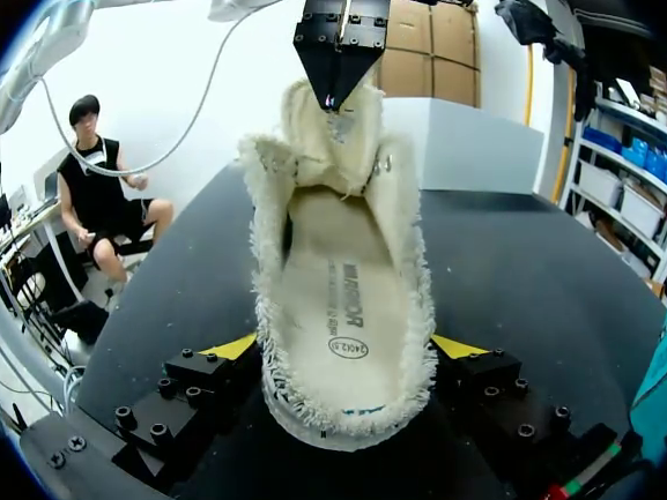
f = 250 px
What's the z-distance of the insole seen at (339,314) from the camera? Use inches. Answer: I'd estimate 4.4 in.
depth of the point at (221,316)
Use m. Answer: 0.145 m, roughly.
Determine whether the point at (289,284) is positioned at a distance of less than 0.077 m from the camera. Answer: No.
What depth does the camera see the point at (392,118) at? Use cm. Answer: 40.8 cm, roughly.
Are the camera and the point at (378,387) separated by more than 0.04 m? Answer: Yes.
